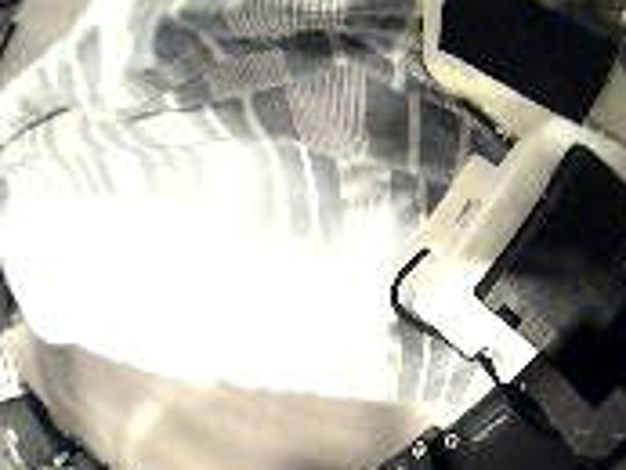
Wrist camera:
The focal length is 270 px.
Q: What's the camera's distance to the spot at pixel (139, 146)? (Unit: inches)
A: 7 in from the camera.
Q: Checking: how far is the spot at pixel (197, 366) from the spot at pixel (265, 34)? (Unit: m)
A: Roughly 0.24 m.
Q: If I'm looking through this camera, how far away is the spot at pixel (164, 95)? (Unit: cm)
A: It's roughly 17 cm from the lens.
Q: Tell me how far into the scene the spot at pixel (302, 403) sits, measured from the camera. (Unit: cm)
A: 17 cm from the camera.
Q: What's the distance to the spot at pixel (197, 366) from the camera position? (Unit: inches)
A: Looks like 8 in.
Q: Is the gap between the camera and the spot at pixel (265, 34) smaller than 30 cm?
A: yep
